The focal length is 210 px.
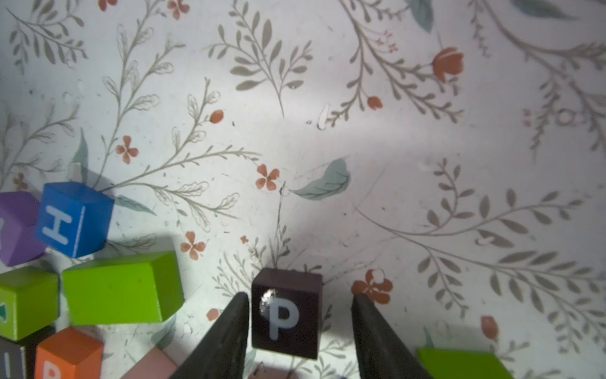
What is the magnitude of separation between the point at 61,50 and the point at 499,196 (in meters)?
0.238

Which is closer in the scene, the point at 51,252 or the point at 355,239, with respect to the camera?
the point at 355,239

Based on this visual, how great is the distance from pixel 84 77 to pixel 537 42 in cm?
21.9

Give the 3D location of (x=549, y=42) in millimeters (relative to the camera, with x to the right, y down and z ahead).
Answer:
(94, -50, 79)

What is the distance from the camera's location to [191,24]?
0.107 m

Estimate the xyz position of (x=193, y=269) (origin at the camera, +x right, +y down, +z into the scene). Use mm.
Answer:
(-58, 42, 116)

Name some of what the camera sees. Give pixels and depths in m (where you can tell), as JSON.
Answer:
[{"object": "purple cube", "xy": [17, 226]}, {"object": "pale pink block", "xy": [149, 366], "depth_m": 0.113}, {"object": "pale table cover", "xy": [361, 137], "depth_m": 0.095}]

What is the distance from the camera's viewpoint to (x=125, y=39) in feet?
0.379

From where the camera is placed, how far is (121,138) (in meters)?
0.120

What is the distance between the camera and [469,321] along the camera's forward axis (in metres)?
0.091

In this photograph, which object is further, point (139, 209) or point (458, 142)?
point (139, 209)

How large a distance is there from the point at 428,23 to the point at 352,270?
4.07 inches

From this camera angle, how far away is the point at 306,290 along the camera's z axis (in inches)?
3.33

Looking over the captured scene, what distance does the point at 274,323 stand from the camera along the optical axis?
0.087 metres

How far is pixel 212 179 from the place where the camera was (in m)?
0.110

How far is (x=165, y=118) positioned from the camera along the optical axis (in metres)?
0.114

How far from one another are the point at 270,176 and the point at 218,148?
0.031m

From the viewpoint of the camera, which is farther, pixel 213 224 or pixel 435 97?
pixel 213 224
